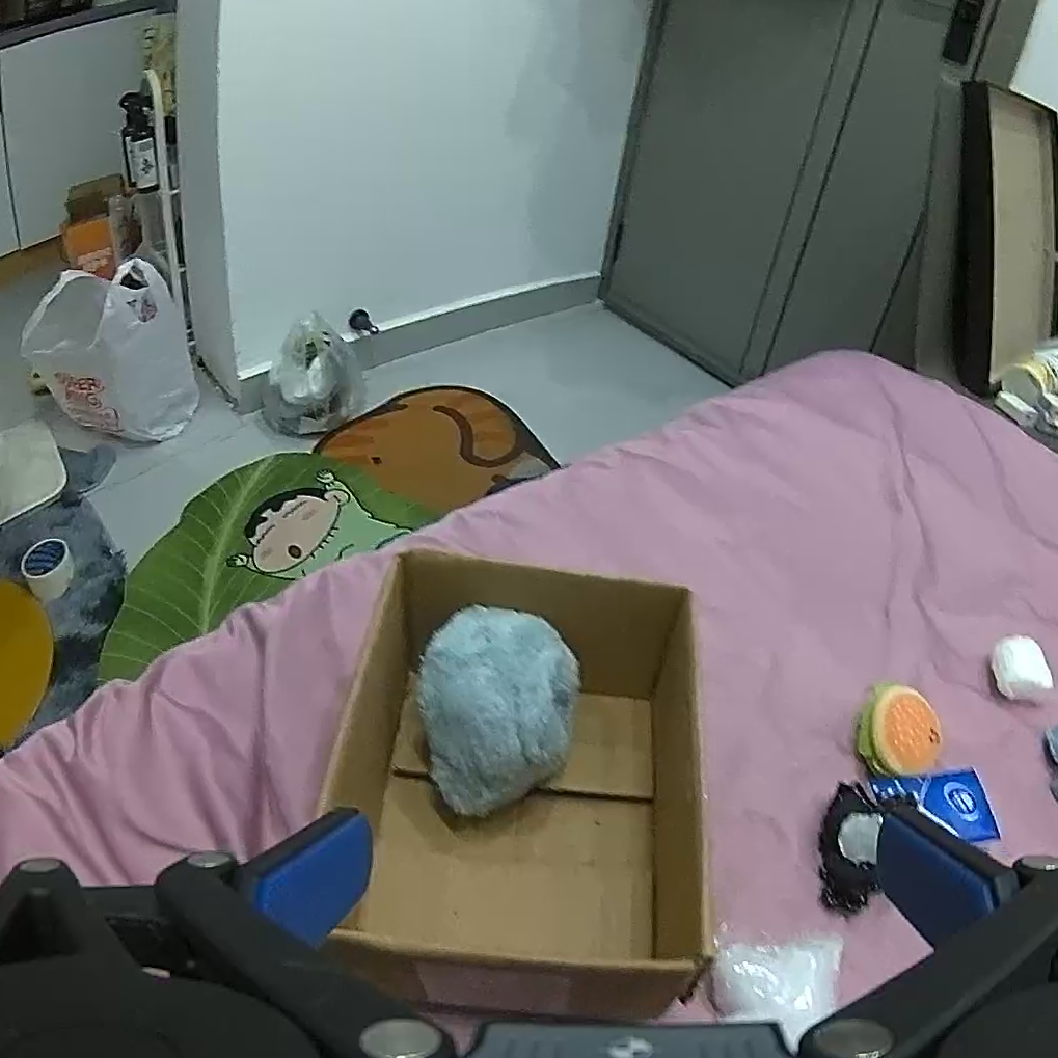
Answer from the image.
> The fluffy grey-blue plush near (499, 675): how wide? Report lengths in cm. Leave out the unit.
7.2
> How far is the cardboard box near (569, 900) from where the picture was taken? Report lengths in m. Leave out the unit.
0.359
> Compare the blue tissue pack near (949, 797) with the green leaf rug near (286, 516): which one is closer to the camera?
blue tissue pack
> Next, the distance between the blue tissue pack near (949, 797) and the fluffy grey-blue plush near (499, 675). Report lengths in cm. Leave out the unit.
26.0
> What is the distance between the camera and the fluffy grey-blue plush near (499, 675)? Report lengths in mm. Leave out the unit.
340
